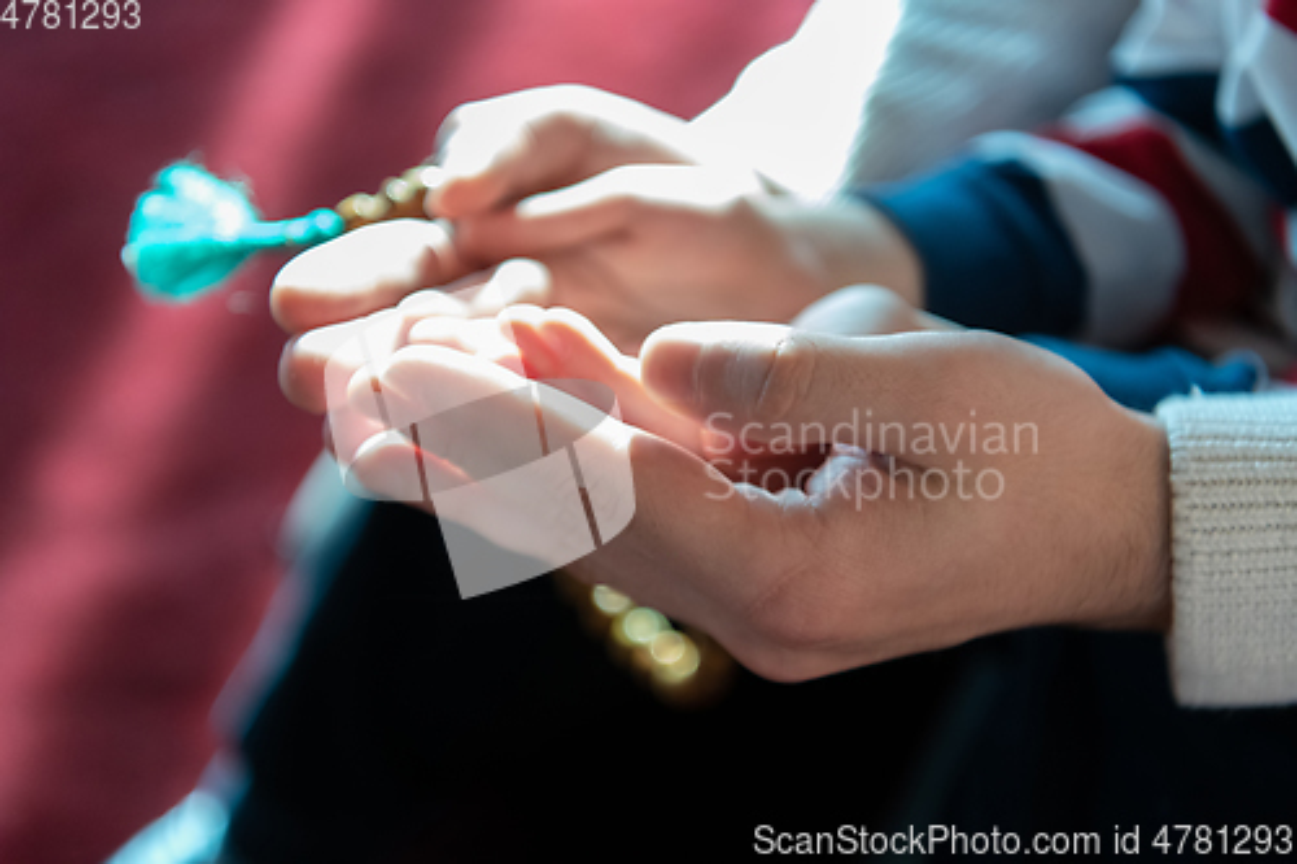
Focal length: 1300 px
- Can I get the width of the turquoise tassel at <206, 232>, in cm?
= 2.8
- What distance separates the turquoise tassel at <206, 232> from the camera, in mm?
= 298
